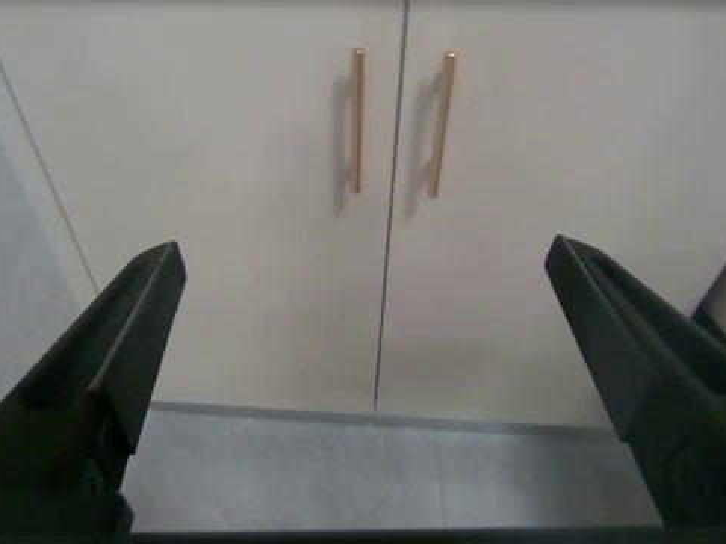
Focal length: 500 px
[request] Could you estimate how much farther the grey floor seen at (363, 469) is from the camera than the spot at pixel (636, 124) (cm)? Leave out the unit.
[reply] 37.1
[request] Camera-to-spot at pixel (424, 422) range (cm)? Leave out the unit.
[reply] 88.7
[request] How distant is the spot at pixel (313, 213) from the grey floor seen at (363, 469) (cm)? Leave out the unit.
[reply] 50.5
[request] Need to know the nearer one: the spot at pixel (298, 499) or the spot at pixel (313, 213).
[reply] spot at pixel (313, 213)
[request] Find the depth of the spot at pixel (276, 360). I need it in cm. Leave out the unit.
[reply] 71.4
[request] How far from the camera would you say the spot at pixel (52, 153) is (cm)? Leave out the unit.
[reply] 50.2
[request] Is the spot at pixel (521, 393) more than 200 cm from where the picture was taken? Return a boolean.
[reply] false
